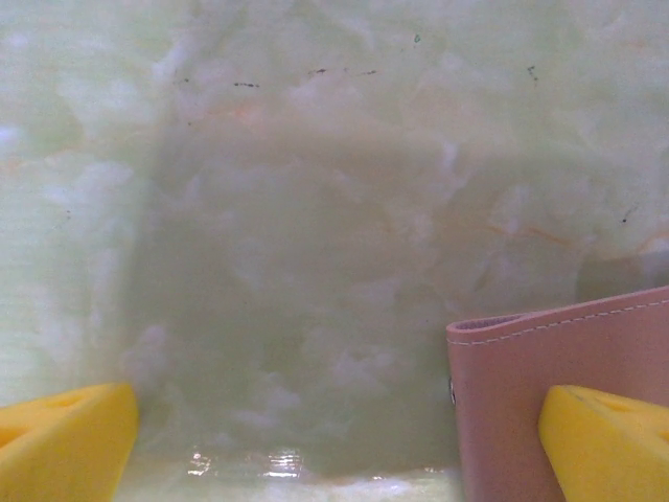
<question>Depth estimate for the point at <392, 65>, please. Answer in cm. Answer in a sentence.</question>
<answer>The camera sees the point at <392, 65> at a depth of 9.5 cm.</answer>
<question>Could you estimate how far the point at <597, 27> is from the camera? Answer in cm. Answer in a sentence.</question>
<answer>Along the camera's viewing axis, the point at <597, 27> is 9.8 cm out.</answer>
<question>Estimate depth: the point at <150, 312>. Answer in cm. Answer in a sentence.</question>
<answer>Relative to the camera, the point at <150, 312> sits at a depth of 9.4 cm.</answer>
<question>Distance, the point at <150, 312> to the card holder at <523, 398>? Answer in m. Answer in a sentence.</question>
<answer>The actual distance between the point at <150, 312> and the card holder at <523, 398> is close to 0.086 m.</answer>
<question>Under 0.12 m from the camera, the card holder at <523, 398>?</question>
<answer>yep</answer>
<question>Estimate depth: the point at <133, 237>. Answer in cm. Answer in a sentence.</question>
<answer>The distance from the camera to the point at <133, 237> is 9.3 cm.</answer>
